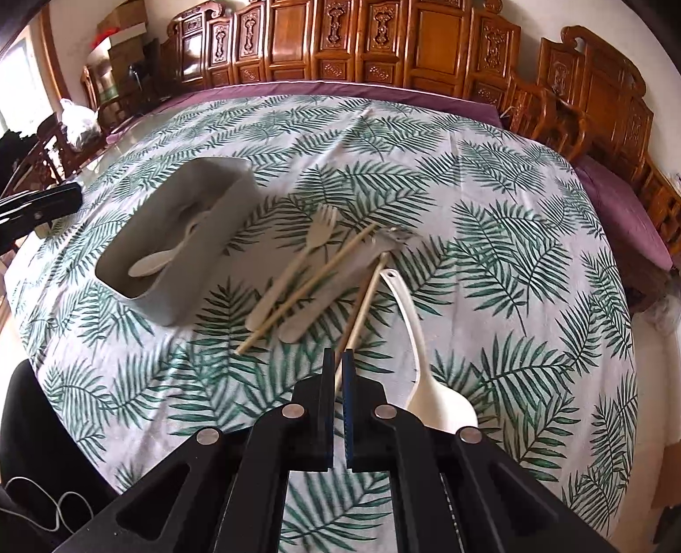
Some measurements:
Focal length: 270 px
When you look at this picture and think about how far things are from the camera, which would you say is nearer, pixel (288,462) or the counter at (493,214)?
Pixel (288,462)
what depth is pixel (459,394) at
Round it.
18 cm
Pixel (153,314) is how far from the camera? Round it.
21 cm
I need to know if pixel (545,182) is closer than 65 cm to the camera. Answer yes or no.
Yes
